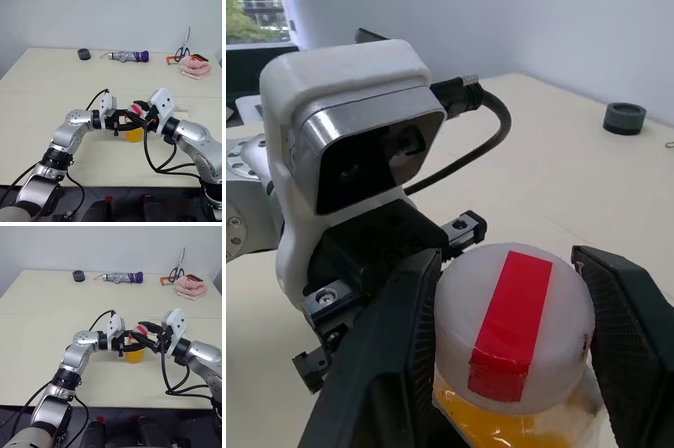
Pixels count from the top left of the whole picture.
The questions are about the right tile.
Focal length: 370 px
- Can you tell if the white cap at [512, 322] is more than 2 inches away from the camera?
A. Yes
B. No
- A
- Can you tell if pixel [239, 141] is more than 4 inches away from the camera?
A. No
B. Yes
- B
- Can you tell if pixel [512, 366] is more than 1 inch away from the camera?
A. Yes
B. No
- A
